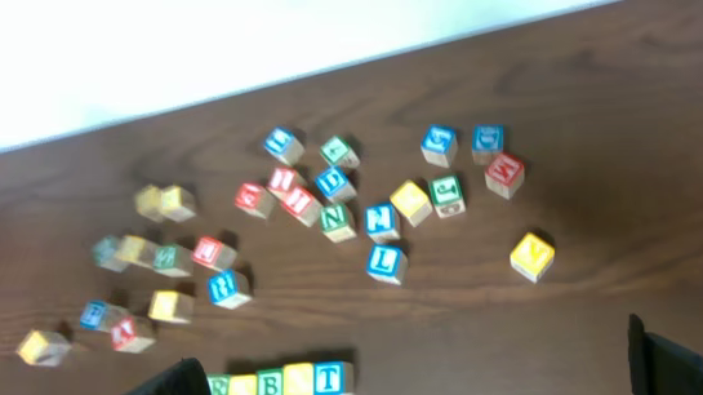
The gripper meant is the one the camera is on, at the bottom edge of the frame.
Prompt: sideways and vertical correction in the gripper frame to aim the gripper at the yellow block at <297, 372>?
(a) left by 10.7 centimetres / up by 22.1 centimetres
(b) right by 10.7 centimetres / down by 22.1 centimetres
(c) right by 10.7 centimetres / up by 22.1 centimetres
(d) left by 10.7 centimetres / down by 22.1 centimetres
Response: d

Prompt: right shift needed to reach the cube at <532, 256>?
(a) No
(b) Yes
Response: b

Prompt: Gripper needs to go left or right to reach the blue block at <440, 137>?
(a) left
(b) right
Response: b

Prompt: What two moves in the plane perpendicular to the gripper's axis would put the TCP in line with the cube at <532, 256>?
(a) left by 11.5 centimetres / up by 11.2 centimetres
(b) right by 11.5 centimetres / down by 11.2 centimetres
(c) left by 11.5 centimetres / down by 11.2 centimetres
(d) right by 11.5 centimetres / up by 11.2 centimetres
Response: b

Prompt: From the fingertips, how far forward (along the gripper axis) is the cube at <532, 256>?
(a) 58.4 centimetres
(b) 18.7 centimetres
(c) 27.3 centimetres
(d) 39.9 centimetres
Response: c

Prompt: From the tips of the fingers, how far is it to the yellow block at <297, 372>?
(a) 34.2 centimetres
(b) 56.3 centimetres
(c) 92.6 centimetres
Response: a

